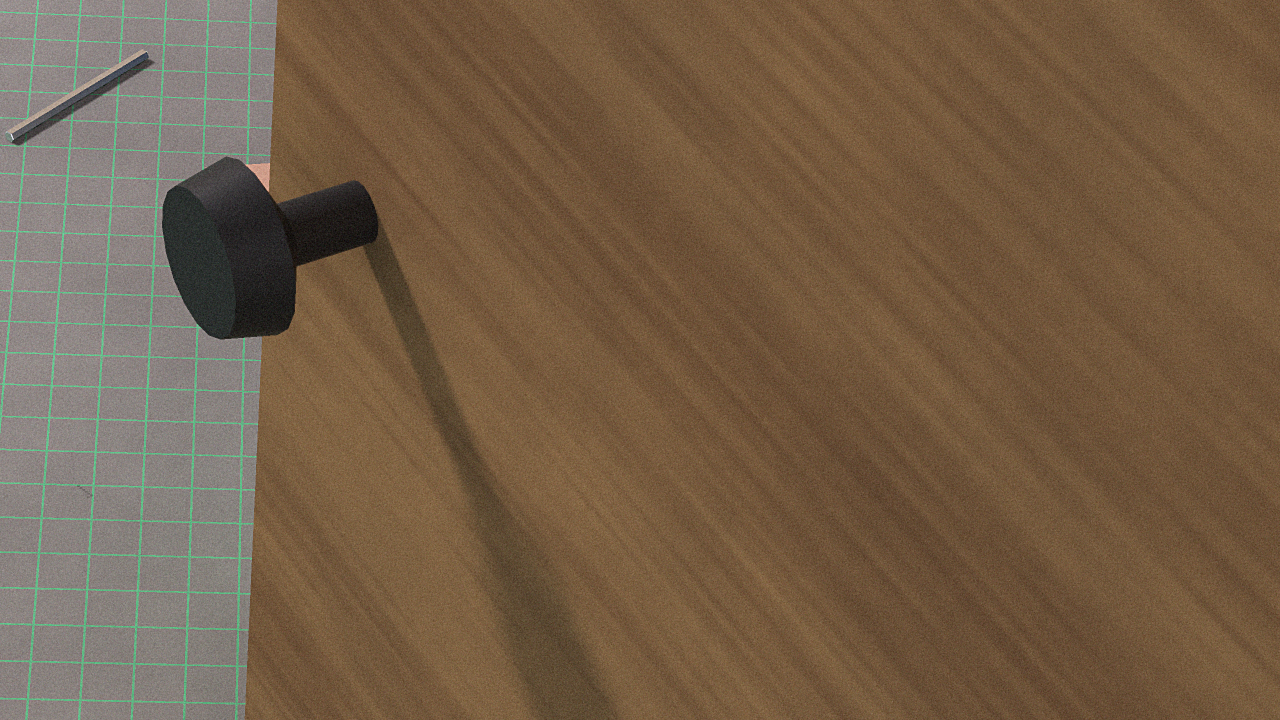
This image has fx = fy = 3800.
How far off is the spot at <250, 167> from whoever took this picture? 1.043 meters, roughly.
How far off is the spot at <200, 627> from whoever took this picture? 0.936 meters, roughly.
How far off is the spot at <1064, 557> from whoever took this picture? 0.441 meters, roughly.
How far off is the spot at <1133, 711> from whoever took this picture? 0.438 meters, roughly.
